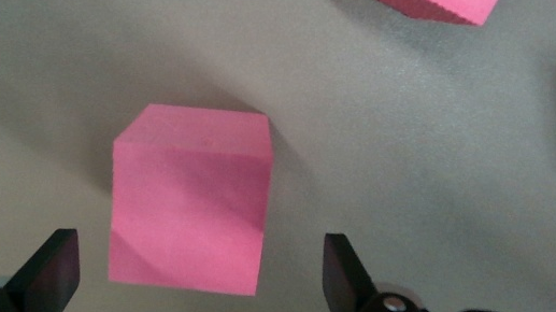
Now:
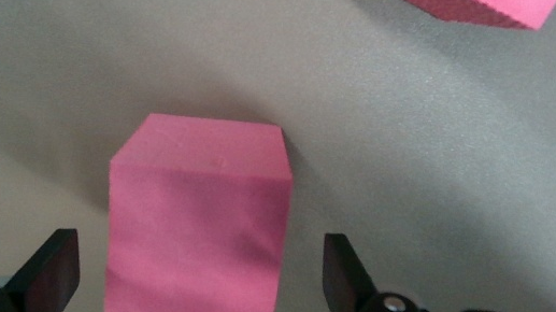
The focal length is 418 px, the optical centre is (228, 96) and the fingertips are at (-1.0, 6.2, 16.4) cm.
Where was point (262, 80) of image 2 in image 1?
[251, 73]
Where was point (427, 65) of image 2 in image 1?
[399, 58]
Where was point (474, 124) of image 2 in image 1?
[443, 112]
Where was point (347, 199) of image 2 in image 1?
[328, 181]
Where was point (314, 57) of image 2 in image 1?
[297, 52]
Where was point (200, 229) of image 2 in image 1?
[192, 202]
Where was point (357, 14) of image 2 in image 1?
[335, 13]
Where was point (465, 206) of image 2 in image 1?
[436, 187]
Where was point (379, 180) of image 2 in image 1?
[357, 164]
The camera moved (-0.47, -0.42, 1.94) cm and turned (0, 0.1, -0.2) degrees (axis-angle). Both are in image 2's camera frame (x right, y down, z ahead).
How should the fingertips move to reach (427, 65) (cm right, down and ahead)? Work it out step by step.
Match in image 1: (399, 58)
Lens distortion: small
Without the rotation = (399, 58) rotated by (0, -0.1, 0.2) degrees = (398, 59)
Parallax in x = 398 - 427 = -29 px
Pixels from centre = 398 - 228 = 170 px
Depth = (focal length × move right - pixels from centre × move ahead) / parallax = (418 × (-0.47) - 170 × 1.94) / (-29) = (-196.46 - 329.8) / (-29) = -526.26 / (-29) = 18.1 cm
Right of the camera = (x - centre x) × depth / focal length = (427 - 228) × 18.1 / 418 = 8.6 cm
Down from the camera = (y - centre y) × depth / focal length = (65 - 96) × 18.1 / 418 = -1.3 cm
From the fingertips = (right, down, depth) - fingertips = (8.6, -1.3, 18.1) - (-1.0, 6.2, 16.4) = (9.6, -7.5, 1.7) cm
Would closing now pinch that exact spot? no
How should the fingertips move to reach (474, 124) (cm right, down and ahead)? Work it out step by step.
Match in image 1: (443, 112)
Lens distortion: small
Without the rotation = (443, 112) rotated by (0, -0.1, 0.2) degrees = (442, 113)
Parallax in x = 442 - 474 = -32 px
Pixels from centre = 442 - 228 = 214 px
Depth = (focal length × move right - pixels from centre × move ahead) / parallax = (418 × (-0.47) - 214 × 1.94) / (-32) = (-196.46 - 415.16) / (-32) = -611.62 / (-32) = 19.1 cm
Right of the camera ≈ 11.4 cm
Down from the camera ≈ 1.3 cm
From the fingertips = (right, down, depth) - fingertips = (11.4, 1.3, 19.1) - (-1.0, 6.2, 16.4) = (12.4, -4.9, 2.7) cm
Would closing now pinch that exact spot? no
